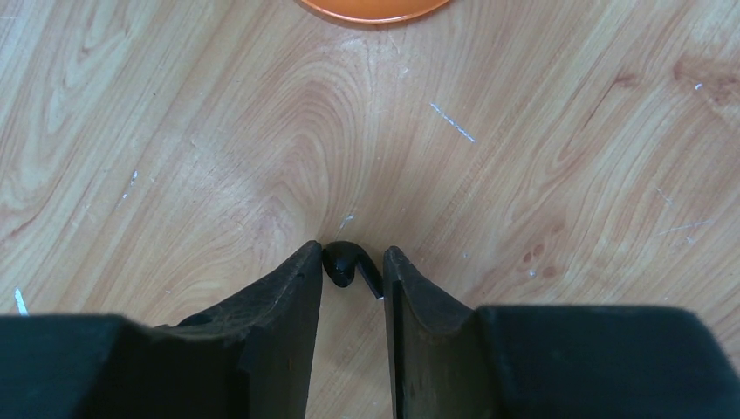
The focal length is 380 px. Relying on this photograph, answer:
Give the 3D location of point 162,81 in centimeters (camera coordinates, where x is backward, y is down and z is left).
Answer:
(-14.1, -4.8, 7.7)

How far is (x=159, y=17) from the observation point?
13.8 cm

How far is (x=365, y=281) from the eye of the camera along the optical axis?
0.15 meters

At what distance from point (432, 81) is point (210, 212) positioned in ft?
0.33

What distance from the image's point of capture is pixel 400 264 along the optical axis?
11.8 centimetres

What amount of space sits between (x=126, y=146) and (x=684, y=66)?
21.4cm

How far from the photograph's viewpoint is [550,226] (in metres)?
0.15

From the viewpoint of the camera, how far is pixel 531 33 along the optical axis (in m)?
0.14

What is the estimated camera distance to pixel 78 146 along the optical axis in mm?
146

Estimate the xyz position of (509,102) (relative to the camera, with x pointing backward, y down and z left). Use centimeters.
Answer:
(-14.1, -3.9, -5.4)

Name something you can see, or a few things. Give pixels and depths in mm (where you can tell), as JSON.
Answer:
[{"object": "black earbud", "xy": [342, 260], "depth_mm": 145}, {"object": "orange disc", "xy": [375, 7]}, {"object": "worktop", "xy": [174, 131], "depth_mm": 145}]

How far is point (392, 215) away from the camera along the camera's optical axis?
149 mm

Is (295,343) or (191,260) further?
(191,260)

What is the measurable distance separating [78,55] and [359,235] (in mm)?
127

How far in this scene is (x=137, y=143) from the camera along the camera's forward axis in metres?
0.15

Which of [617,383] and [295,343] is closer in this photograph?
[617,383]

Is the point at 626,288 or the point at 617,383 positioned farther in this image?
the point at 626,288

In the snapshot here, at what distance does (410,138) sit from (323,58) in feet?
0.14
